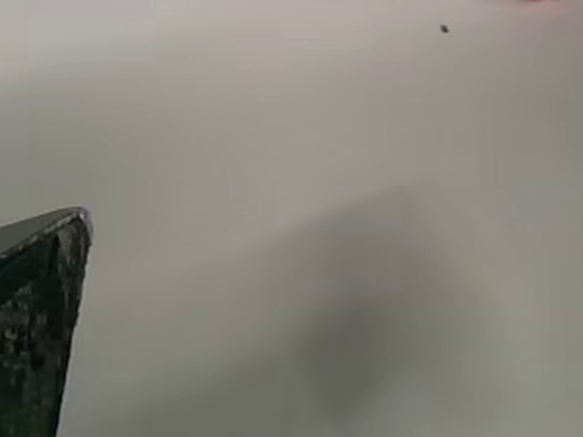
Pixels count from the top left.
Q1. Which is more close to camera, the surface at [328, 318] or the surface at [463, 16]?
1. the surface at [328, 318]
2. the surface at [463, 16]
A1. 1. the surface at [328, 318]

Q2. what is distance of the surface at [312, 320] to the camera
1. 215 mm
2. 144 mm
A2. 2. 144 mm

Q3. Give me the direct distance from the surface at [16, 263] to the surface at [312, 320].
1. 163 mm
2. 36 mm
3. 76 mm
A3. 3. 76 mm

